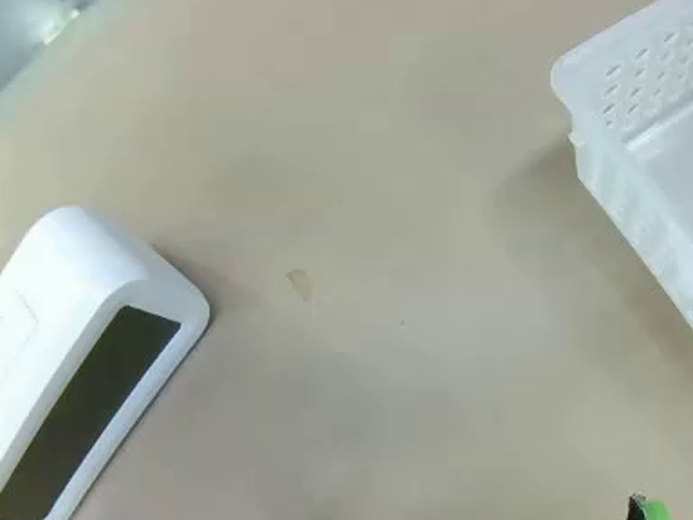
[request] Now find how far the small white block at (56,374) is from the point at (53,194). (Unit: inches) Format: JSON
[reply] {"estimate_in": 5.3}
[request] what is distance of the small white block at (56,374) to the camera
(Unit: inches) Format: JSON
[reply] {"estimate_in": 8.0}
[request] What distance is the point at (627,501) from the camera at in inches? Format: JSON
[reply] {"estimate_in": 8.2}
[request] how far is it the point at (513,201) to the point at (425,259)
(Unit: inches) Format: JSON
[reply] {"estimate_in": 1.6}
[request] From the camera's point of view, is the point at (24,161) or the point at (425,259) farther away? Format: JSON
[reply] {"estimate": "point at (24,161)"}
[request] Give the depth of the point at (194,195) relative to the camera. (Unit: inches) Format: JSON
[reply] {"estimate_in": 11.1}
[request] Hey, which is nearer the camera, the point at (53,194) or the point at (513,201)? Format: JSON
[reply] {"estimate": "point at (513,201)"}
